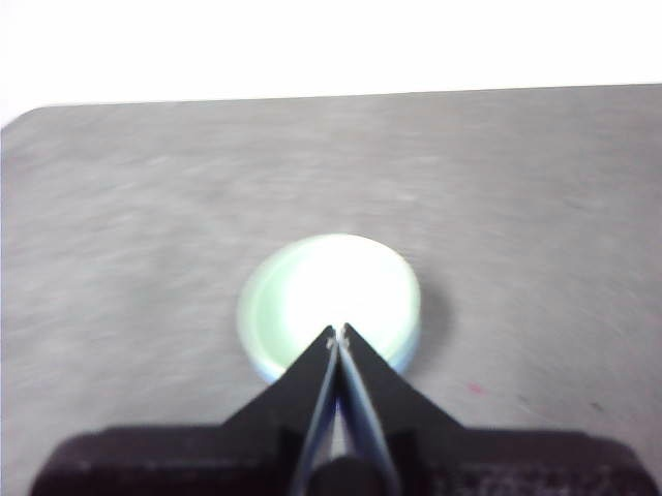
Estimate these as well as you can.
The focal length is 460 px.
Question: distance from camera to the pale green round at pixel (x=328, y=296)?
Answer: Around 0.425 meters.

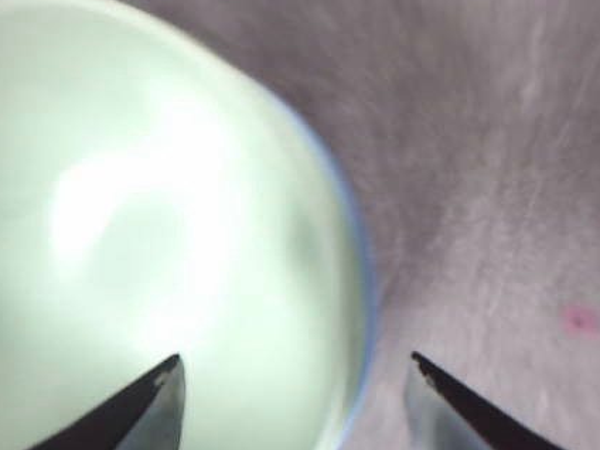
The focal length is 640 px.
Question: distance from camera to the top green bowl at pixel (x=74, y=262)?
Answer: Around 0.215 meters.

